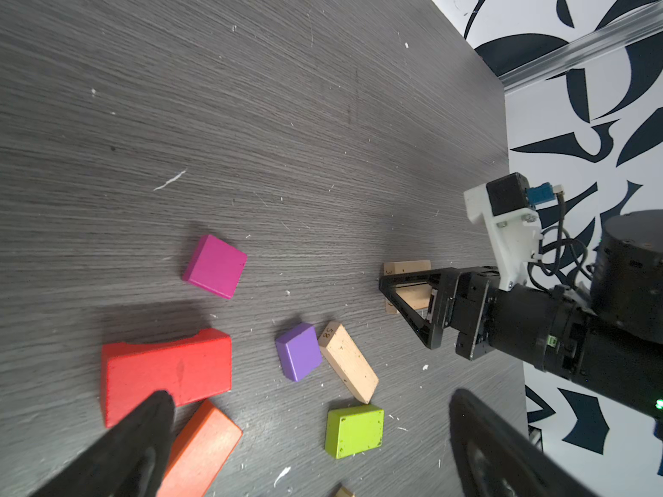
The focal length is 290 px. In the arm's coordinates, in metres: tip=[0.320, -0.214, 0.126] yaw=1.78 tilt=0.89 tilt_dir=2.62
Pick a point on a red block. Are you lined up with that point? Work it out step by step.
Red block: at (168, 368)
Where the gripper would land, going straight down: (208, 361)
Error right in the picture: about -0.022 m
Error up in the picture: about -0.001 m
Picture right, in the arm's axes = (cos(yaw), sin(yaw)) = (cos(1.78), sin(1.78)) = (-0.208, 0.978)
Picture up, in the arm's axes = (-sin(yaw), cos(yaw)) = (-0.978, -0.208)
Move = error right * picture right + error up * picture up = -0.022 * (-0.208, 0.978) + (-0.001) * (-0.978, -0.208) = (0.006, -0.021) m
Target = tip + move = (0.320, -0.214) + (0.006, -0.021) = (0.326, -0.235) m
Length of the move = sqrt(0.006^2 + (-0.021)^2) = 0.022 m
Lined up (within 0.02 m)? 0.022 >= 0.02, so no
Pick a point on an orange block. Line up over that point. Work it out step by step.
Orange block: at (203, 446)
Where the gripper would land, going straight down: (208, 361)
Error right in the picture: about 0.005 m
Error up in the picture: about -0.048 m
Picture right, in the arm's axes = (cos(yaw), sin(yaw)) = (cos(1.78), sin(1.78)) = (-0.208, 0.978)
Picture up, in the arm's axes = (-sin(yaw), cos(yaw)) = (-0.978, -0.208)
Move = error right * picture right + error up * picture up = 0.005 * (-0.208, 0.978) + (-0.048) * (-0.978, -0.208) = (0.046, 0.015) m
Target = tip + move = (0.320, -0.214) + (0.046, 0.015) = (0.366, -0.199) m
Length of the move = sqrt(0.046^2 + 0.015^2) = 0.048 m
Lined up before moving (within 0.02 m)? 0.048 >= 0.02, so no
